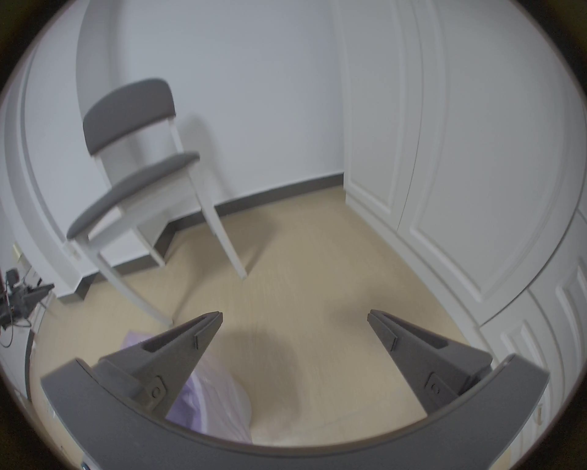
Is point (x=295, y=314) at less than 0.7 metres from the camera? yes
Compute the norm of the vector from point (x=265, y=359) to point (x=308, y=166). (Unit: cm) 93.1 centimetres
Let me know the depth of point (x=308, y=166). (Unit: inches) 35.4 inches
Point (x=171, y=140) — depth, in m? 0.601 metres
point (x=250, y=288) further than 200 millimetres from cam yes
